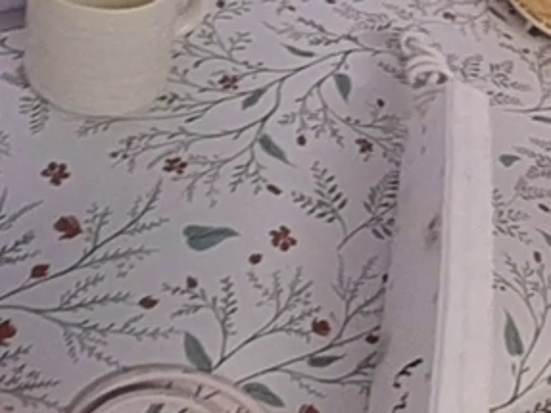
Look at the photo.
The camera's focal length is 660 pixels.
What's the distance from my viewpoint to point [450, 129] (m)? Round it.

0.37

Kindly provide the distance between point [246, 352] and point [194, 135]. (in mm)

153

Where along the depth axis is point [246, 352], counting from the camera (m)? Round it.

0.34

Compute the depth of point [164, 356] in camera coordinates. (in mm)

331

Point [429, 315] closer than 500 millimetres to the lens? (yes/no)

yes

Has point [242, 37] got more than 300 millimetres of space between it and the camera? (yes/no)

yes

